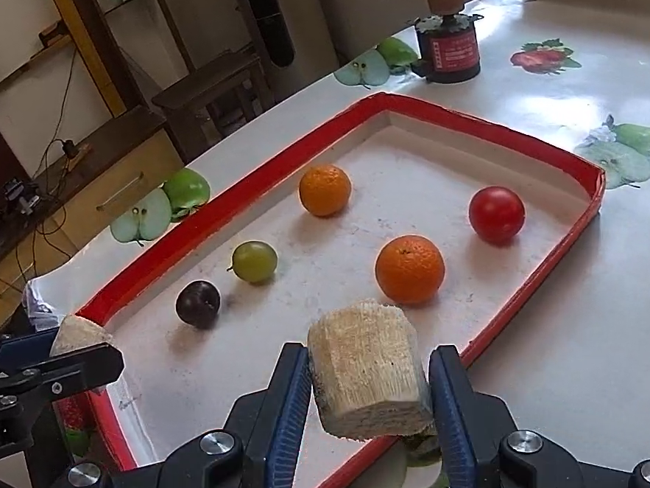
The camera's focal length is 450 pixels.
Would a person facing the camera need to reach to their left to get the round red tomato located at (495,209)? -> Yes.
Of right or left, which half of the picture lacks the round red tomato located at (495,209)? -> Left.
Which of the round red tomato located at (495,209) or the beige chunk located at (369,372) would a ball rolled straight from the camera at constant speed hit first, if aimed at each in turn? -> The beige chunk.
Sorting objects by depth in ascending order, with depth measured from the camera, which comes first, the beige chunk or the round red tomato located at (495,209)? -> The beige chunk.
